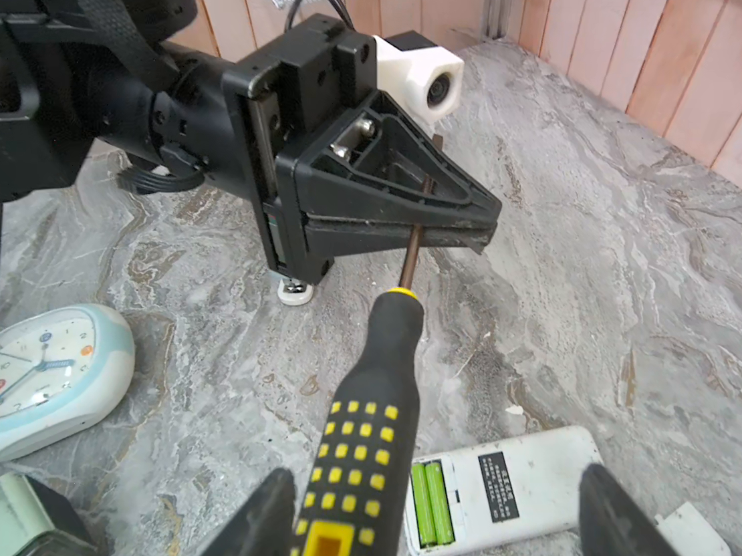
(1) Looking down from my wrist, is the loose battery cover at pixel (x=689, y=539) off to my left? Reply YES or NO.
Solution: NO
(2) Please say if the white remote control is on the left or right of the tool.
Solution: right
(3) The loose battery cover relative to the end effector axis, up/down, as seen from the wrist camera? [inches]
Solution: 7.7 down
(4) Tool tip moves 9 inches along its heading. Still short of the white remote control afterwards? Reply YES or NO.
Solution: NO
